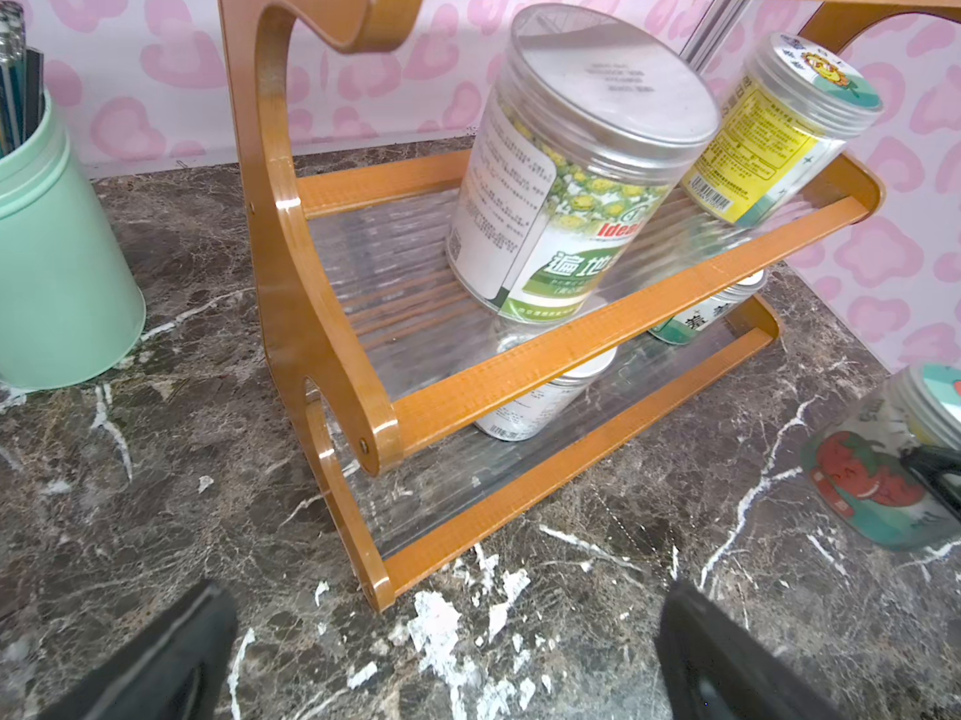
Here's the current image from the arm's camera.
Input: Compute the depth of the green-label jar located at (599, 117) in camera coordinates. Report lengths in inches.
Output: Somewhere near 5.6 inches.
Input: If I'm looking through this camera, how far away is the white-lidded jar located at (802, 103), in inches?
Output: 10.1 inches.
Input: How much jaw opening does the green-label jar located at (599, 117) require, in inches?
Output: About 3.0 inches, judging by the image.
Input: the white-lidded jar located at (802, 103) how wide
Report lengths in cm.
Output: 7.2 centimeters, roughly.
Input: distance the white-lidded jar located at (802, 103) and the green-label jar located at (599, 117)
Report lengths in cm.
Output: 20.5 centimeters
